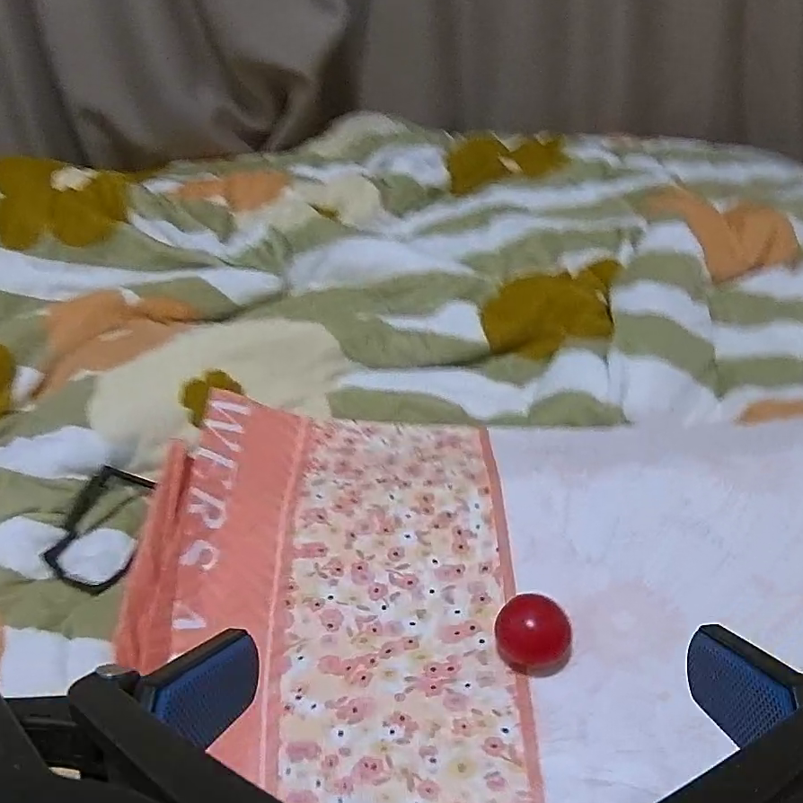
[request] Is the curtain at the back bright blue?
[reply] No, the curtain at the back is a dull grey-brown.
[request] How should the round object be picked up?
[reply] Close the jaws gently on both sides of it, since it could roll away or get squashed.
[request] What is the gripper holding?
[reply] Nothing; its jaws are open and empty.
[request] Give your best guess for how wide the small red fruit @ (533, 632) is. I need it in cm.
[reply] about 3.4cm
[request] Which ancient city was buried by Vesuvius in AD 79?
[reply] Pompeii was buried when Vesuvius erupted in AD 79.
